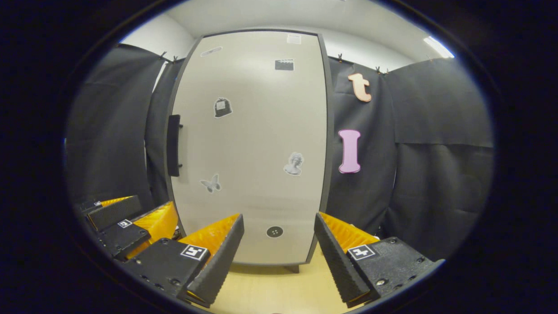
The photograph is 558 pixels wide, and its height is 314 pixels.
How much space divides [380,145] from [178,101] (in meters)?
1.114

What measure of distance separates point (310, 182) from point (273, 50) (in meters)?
0.383

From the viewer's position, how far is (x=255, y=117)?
0.286m

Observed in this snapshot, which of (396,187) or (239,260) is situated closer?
(239,260)

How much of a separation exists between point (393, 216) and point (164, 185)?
175.4cm

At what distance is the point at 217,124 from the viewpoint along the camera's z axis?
0.281 metres

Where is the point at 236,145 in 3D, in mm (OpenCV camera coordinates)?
(-88, -28, 288)

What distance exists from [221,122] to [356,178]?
89.6cm

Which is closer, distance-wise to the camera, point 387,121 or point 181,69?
point 181,69

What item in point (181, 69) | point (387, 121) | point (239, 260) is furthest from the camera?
point (387, 121)

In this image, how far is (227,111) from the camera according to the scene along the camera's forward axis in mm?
280

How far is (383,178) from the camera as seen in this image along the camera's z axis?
0.868 metres

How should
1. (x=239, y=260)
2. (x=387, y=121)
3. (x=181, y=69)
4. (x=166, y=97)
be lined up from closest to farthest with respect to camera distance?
(x=181, y=69), (x=239, y=260), (x=166, y=97), (x=387, y=121)

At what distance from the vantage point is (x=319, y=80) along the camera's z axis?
0.287 metres

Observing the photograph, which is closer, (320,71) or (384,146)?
(320,71)

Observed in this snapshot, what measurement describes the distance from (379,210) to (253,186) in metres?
1.141

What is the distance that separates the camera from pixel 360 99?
0.796m

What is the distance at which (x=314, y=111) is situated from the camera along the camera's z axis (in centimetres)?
29.3

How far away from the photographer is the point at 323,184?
308 millimetres

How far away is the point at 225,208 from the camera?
0.298 meters

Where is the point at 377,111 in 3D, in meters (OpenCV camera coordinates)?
(0.698, -0.370, 0.809)

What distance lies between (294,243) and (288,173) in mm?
226

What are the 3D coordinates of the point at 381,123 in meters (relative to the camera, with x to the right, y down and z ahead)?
(0.729, -0.272, 0.819)
